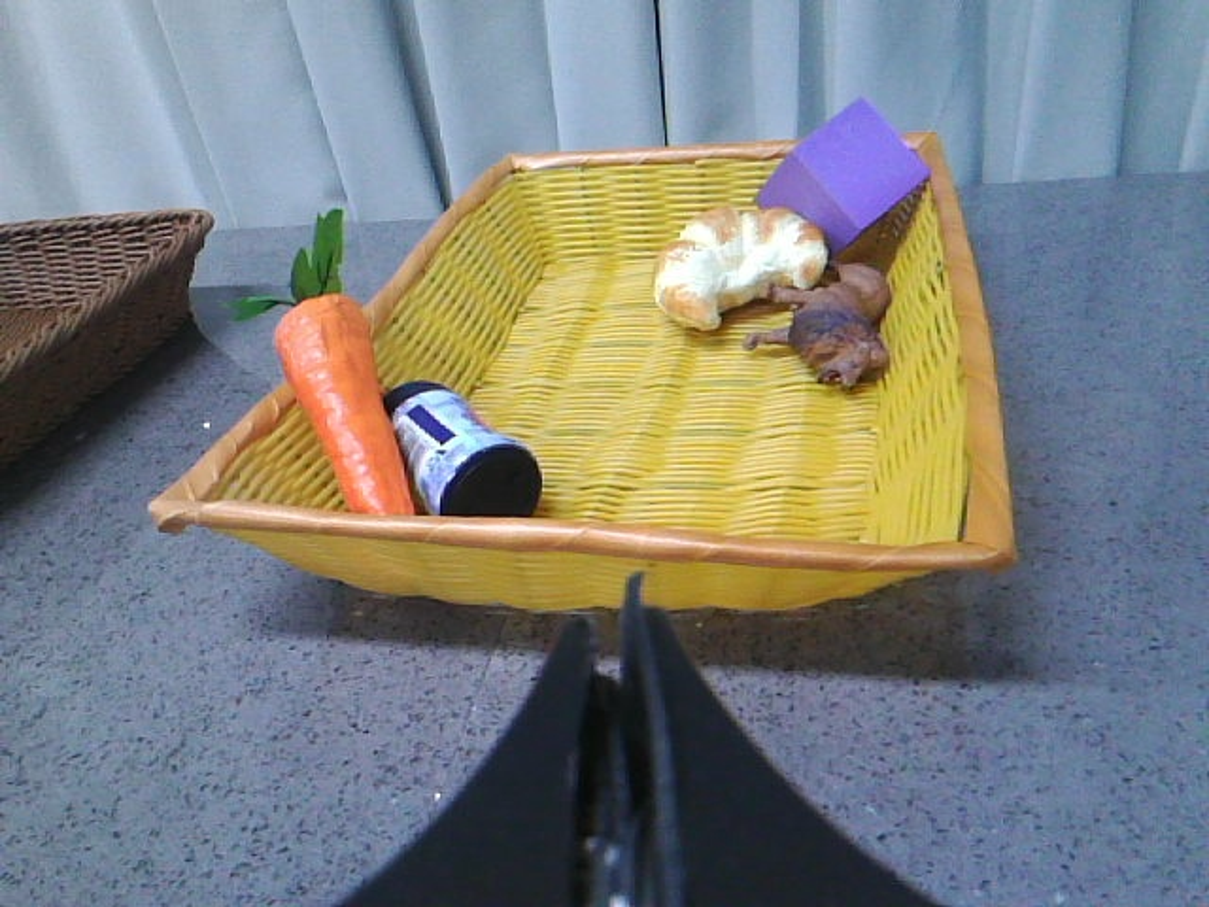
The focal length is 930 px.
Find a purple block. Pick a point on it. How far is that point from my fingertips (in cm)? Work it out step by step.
Where the fingertips would meet: pixel (622, 686), depth: about 11.7 cm
Purple block: pixel (854, 169), depth: about 50.8 cm
Forward = object depth - fingertip depth = 50.8 - 11.7 = 39.1 cm
Right of the fingertips: about 13.6 cm
Down from the fingertips: about -17.5 cm
Distance = sqrt(forward^2 + right^2 + down^2) = sqrt(39.1^2 + 13.6^2 + (-17.5)^2) = 44.9 cm
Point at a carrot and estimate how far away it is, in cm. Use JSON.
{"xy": [322, 339], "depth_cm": 39.2}
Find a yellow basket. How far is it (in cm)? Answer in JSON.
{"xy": [728, 477], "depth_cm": 41.3}
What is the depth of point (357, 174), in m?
0.787
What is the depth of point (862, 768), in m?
0.287
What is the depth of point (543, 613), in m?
0.360
